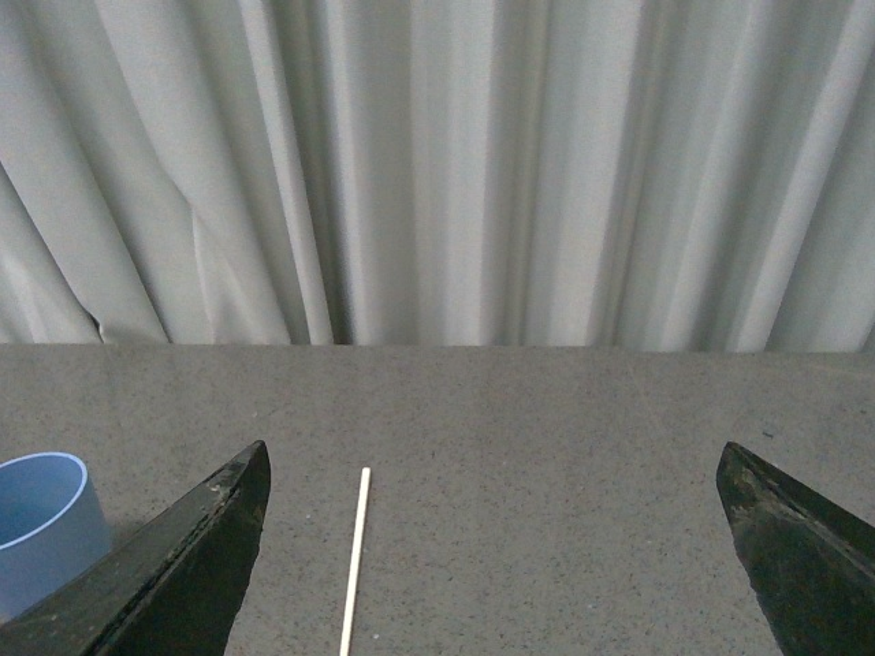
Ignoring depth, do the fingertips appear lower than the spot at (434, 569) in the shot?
No.
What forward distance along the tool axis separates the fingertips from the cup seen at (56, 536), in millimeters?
137 mm.
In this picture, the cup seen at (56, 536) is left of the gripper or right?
Left.
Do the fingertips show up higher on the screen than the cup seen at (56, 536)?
Yes.
